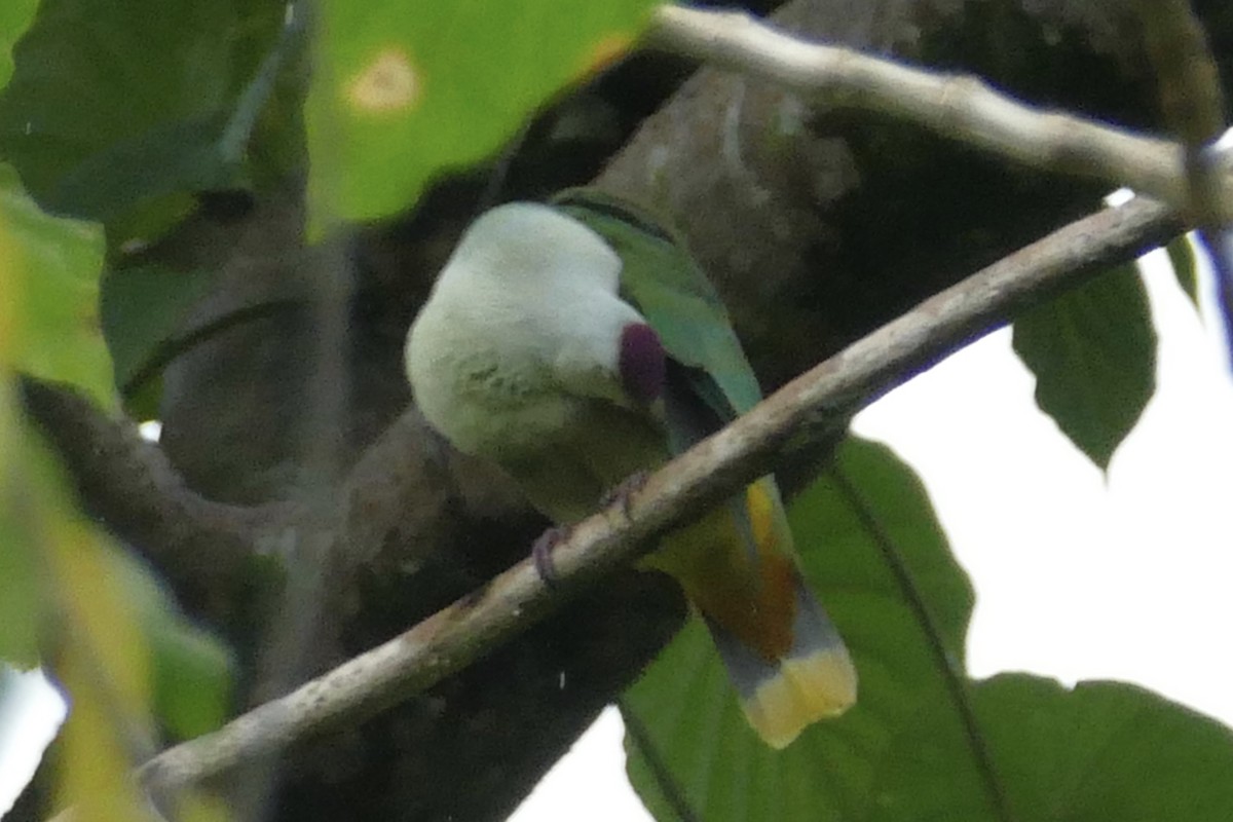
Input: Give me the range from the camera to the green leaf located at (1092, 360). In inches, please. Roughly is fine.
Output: I'd say 37in.
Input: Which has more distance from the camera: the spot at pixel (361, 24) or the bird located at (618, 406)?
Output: The bird located at (618, 406).
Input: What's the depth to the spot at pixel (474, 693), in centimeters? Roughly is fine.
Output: That's 81cm.
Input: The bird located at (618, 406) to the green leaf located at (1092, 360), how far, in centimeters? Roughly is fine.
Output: roughly 23cm
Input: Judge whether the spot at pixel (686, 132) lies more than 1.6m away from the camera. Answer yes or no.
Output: No
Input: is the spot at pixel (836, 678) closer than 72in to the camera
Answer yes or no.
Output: Yes
